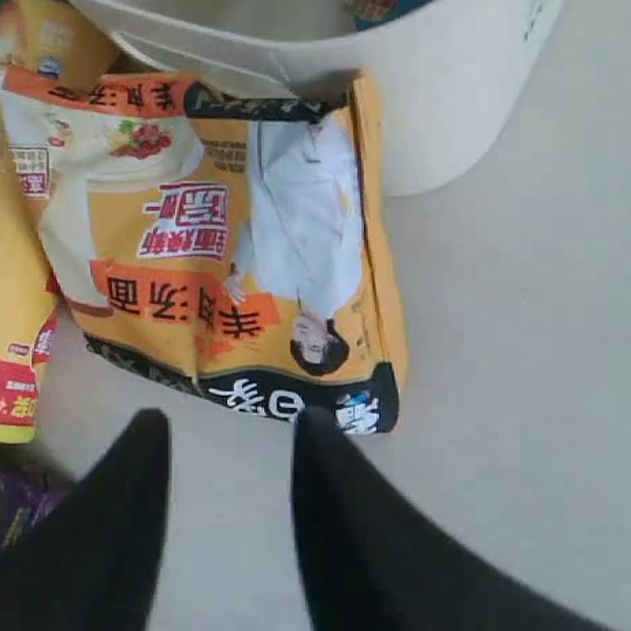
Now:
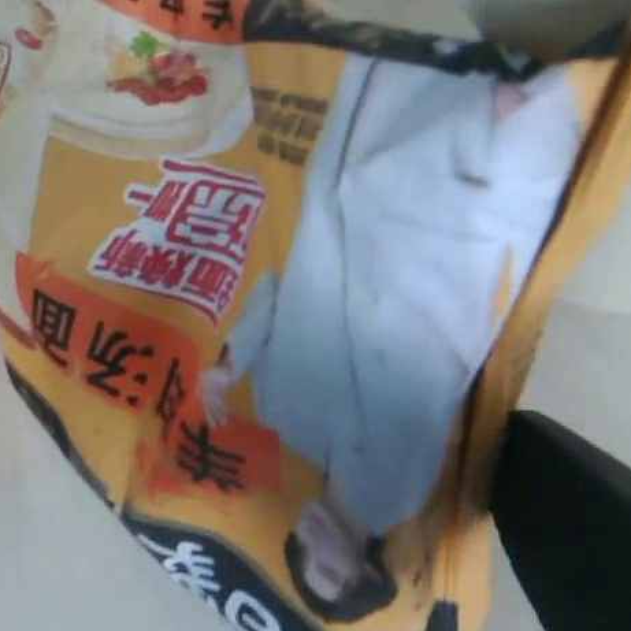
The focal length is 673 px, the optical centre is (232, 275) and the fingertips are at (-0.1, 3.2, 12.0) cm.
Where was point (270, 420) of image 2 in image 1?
[265, 288]
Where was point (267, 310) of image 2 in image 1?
[248, 239]
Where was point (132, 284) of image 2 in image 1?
[164, 255]
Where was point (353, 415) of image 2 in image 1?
[303, 268]
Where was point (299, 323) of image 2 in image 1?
[264, 241]
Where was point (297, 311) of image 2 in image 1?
[262, 236]
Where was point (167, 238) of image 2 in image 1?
[177, 225]
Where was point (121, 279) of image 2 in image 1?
[157, 255]
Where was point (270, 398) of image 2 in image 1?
[262, 278]
